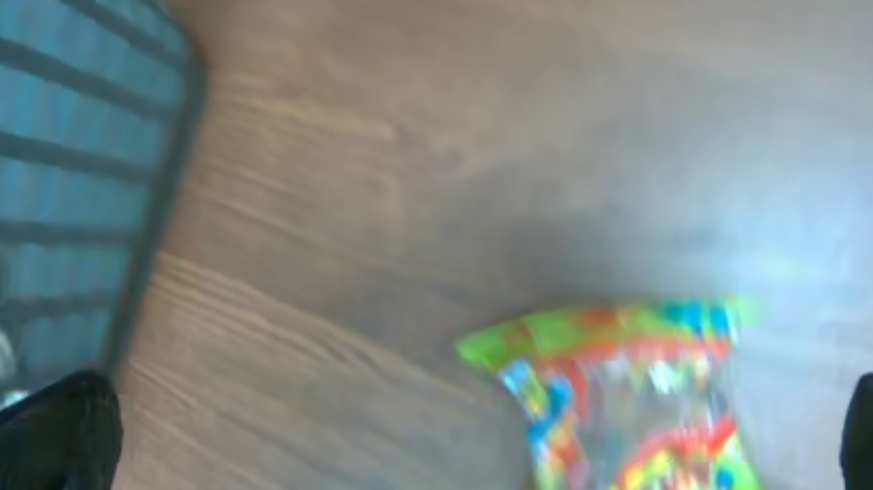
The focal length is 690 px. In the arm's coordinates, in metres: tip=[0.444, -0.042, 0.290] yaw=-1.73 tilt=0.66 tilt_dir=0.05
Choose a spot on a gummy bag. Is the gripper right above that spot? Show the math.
Gummy bag: at (646, 482)
Spot straight below the gripper: (546, 331)
Error right in the image ≈ 0.046 m
Error up in the image ≈ -0.073 m
Image right, in the arm's axes = (cos(yaw), sin(yaw)) = (cos(-1.73), sin(-1.73)) = (-0.159, -0.987)
Image up, in the arm's axes = (-sin(yaw), cos(yaw)) = (0.987, -0.159)
Move = error right * image right + error up * image up = 0.046 * (-0.159, -0.987) + (-0.073) * (0.987, -0.159) = (-0.079, -0.034) m
Target = tip + move = (0.444, -0.042) + (-0.079, -0.034) = (0.365, -0.076) m
Distance to move = sqrt((-0.079)^2 + (-0.034)^2) = 0.086 m
Lined up (within 0.02 m)? 0.086 >= 0.02, so no
